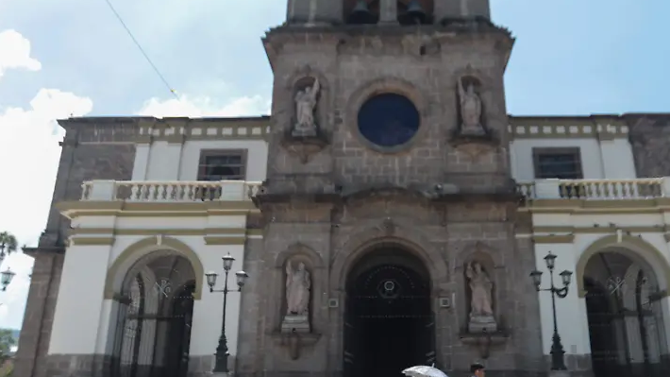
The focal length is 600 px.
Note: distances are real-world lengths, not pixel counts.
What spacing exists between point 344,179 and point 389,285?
164 inches

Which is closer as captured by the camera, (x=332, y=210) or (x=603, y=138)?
(x=332, y=210)

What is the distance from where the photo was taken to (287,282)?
64.7 ft

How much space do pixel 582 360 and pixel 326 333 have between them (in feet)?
28.1

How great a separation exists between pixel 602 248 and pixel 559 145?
633 cm

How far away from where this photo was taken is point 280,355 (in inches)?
749

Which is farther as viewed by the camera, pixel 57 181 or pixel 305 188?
pixel 57 181

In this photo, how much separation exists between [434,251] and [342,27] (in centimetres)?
902

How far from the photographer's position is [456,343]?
18.5 metres

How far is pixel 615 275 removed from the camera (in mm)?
23083

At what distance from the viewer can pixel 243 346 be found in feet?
67.1

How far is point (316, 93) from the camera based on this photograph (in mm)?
21498

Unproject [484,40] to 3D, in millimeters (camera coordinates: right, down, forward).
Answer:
(5605, -5547, 21633)

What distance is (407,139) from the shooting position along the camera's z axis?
21.5 metres

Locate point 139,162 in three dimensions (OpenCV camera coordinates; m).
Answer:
(-8.38, -1.14, 26.89)

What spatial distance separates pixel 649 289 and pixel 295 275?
44.1 ft

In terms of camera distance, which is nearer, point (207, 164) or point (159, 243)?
point (159, 243)

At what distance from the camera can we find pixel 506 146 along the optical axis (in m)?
20.7

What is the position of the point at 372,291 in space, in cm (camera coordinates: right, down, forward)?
(138, 365, 2131)

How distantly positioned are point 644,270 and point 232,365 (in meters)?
15.2

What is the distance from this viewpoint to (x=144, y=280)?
24912 mm
